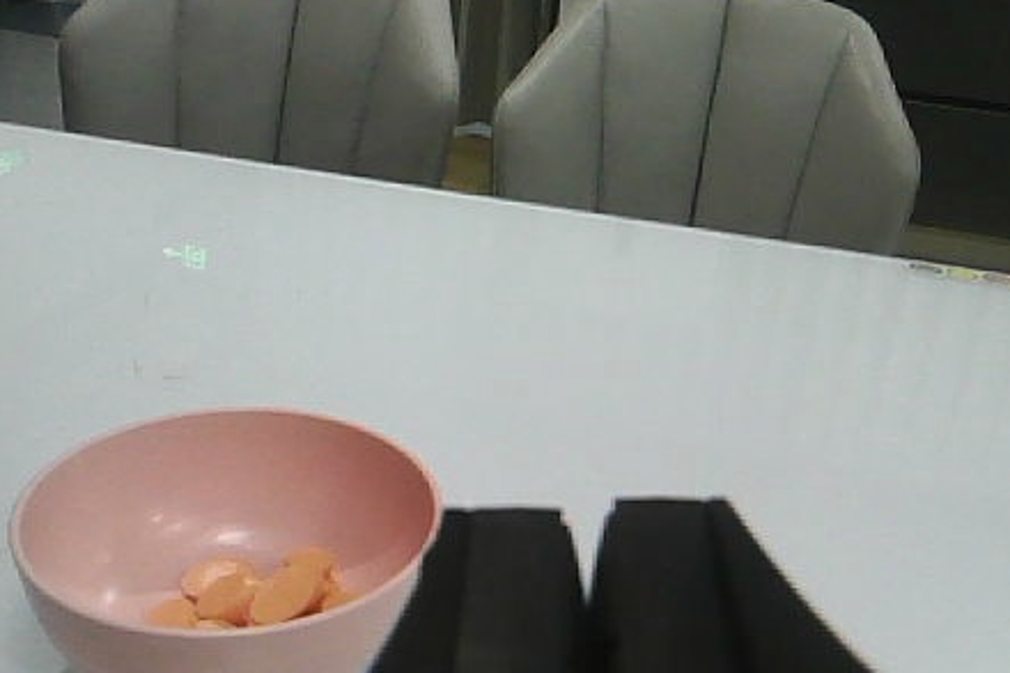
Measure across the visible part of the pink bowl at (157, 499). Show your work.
Physical size ≈ 12.9 cm
Edges: (35, 612), (438, 502)
Apparent size = √((438 - 35)² + (612 - 502)²) = 418 px
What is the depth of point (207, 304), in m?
0.665
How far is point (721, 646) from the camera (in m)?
0.094
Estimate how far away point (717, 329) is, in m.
0.718
